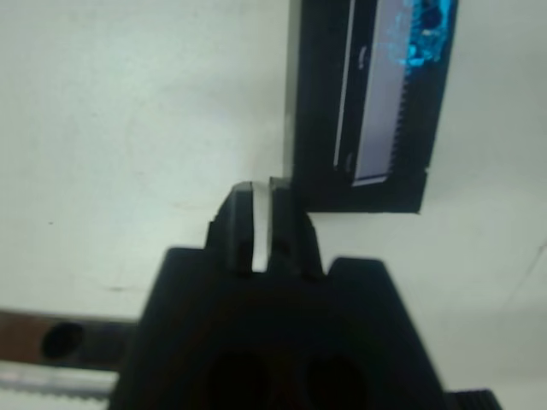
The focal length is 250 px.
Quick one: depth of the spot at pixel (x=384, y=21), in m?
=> 0.086
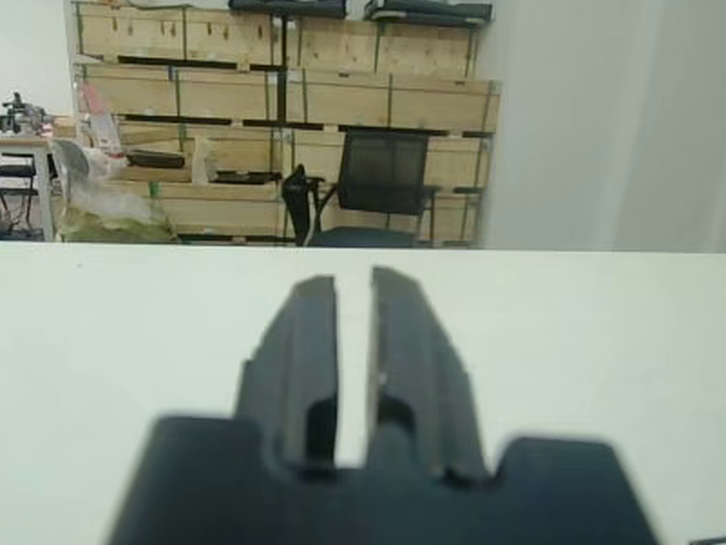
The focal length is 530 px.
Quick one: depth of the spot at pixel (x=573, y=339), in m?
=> 0.407
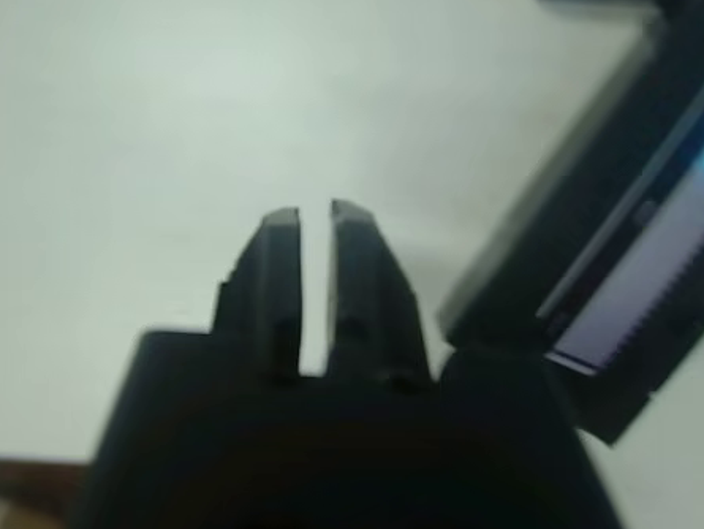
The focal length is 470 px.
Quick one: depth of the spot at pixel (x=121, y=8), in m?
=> 0.159
